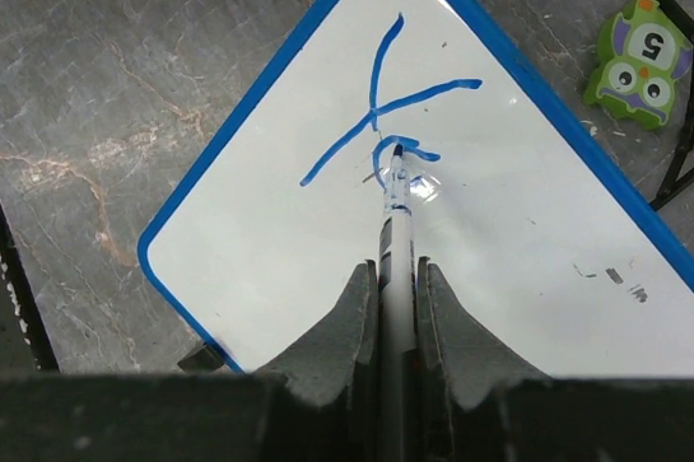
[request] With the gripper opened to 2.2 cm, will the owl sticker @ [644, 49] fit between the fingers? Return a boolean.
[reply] false
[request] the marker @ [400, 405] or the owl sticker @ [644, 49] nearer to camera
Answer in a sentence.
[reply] Comparing how far the marker @ [400, 405] and the owl sticker @ [644, 49] are from the camera, the nearer is the marker.
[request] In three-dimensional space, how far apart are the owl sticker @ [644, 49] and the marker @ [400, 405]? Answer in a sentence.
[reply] In the real scene, the owl sticker @ [644, 49] and the marker @ [400, 405] are separated by 0.299 m, point to point.
